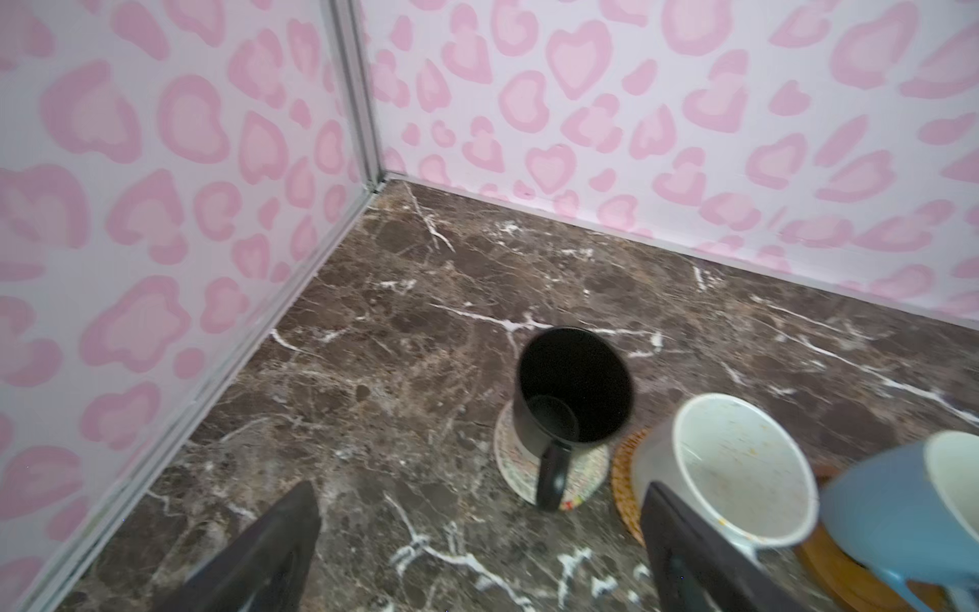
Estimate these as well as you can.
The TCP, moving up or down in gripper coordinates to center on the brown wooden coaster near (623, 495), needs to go 18.8 cm down.
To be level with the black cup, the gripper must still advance 18.9 cm.
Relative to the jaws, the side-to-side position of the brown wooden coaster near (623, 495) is 12.9 cm to the right.
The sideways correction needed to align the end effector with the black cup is 9.0 cm to the right.
